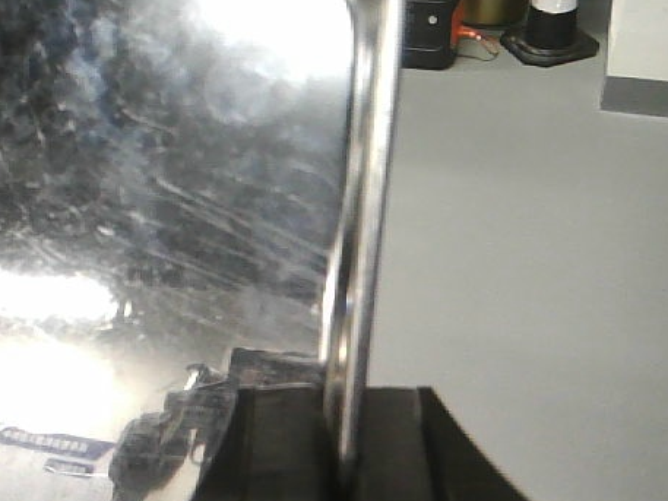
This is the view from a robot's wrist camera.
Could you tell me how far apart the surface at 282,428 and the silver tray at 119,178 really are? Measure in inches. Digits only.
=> 3.9
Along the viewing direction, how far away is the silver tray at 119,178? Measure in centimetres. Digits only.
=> 18.2
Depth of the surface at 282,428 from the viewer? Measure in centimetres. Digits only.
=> 10.6
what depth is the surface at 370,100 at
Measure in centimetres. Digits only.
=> 14.7
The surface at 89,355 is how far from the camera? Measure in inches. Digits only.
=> 7.4
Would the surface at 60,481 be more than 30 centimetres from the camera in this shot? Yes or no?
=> no
